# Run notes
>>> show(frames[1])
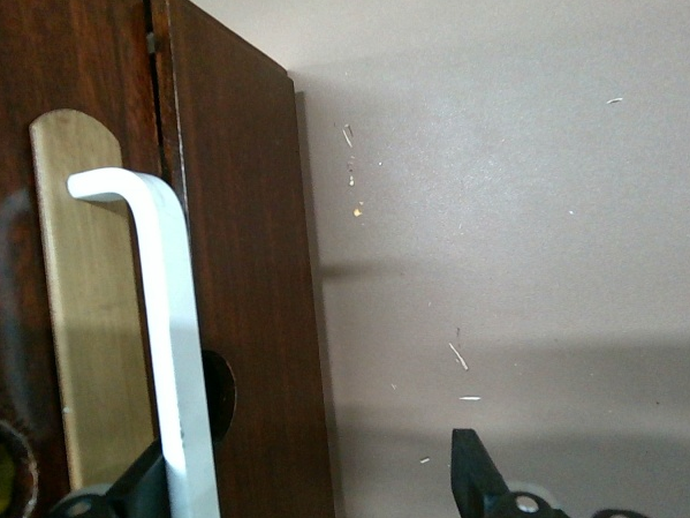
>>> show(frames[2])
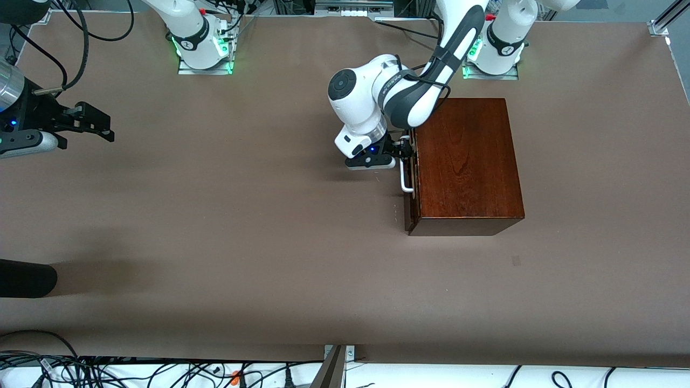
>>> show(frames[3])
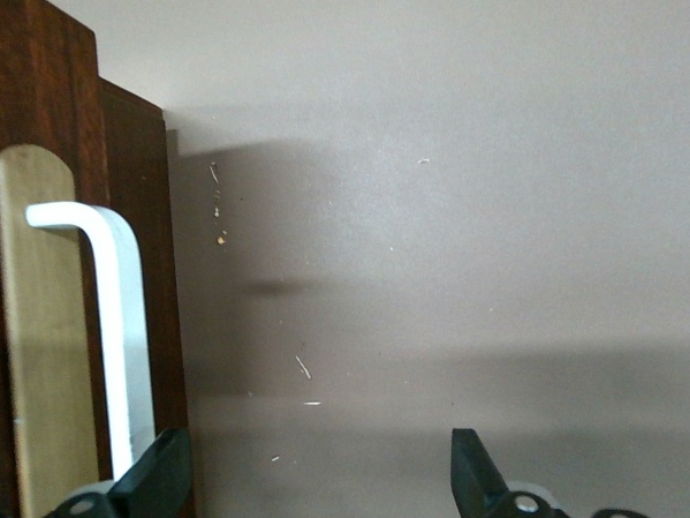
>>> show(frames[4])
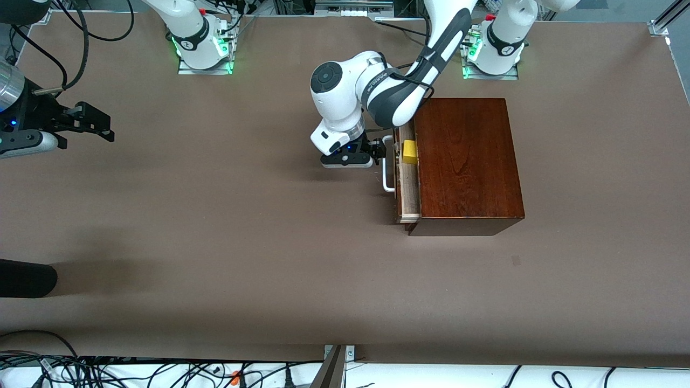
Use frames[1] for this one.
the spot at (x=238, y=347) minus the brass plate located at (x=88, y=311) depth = 0.058 meters
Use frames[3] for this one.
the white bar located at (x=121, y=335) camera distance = 0.143 meters
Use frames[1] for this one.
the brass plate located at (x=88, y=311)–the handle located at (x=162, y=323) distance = 0.030 meters
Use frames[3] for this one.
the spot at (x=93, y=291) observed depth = 0.201 meters
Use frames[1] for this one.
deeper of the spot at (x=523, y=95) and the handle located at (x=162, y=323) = the spot at (x=523, y=95)
